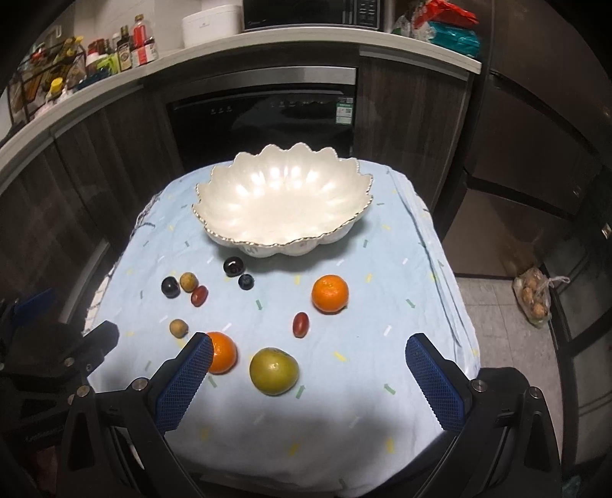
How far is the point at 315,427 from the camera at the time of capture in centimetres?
19.2

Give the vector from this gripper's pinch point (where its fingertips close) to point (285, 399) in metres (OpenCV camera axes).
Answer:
(-0.025, 0.102, 0.083)

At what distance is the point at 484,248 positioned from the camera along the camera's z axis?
72.1 cm

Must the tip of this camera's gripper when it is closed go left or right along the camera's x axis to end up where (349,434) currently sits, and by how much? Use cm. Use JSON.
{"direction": "right", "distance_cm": 3.8}

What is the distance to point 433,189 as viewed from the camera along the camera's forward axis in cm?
70.5

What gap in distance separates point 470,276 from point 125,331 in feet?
3.78

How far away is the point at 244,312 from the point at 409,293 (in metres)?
0.21

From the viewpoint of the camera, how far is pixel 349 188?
386 millimetres

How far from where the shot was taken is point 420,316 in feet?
0.87

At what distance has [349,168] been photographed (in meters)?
0.39

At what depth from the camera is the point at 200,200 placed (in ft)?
1.10

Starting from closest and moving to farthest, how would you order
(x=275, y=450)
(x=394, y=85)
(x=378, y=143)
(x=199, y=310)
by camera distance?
1. (x=275, y=450)
2. (x=199, y=310)
3. (x=394, y=85)
4. (x=378, y=143)

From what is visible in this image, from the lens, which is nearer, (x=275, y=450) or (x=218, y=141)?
(x=275, y=450)

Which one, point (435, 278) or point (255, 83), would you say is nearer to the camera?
point (435, 278)

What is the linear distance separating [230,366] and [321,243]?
18.1 cm

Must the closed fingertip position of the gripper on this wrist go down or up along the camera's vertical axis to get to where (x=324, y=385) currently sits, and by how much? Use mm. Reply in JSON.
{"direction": "down", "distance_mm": 90}

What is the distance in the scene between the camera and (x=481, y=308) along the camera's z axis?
78.8cm

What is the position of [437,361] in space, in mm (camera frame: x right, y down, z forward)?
(52, 39, 80)

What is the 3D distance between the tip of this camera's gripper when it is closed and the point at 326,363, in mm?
131

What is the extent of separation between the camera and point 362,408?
0.20 meters

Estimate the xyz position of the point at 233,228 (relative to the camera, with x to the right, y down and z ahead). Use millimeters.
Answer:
(-122, -57, 363)

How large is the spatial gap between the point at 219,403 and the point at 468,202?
77.0cm

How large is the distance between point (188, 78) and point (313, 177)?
1.713 feet

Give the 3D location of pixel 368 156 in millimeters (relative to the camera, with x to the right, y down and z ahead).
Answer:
(179, -329, 650)

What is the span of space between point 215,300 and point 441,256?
1.098 feet

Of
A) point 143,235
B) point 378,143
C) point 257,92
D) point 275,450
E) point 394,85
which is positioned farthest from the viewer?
point 378,143
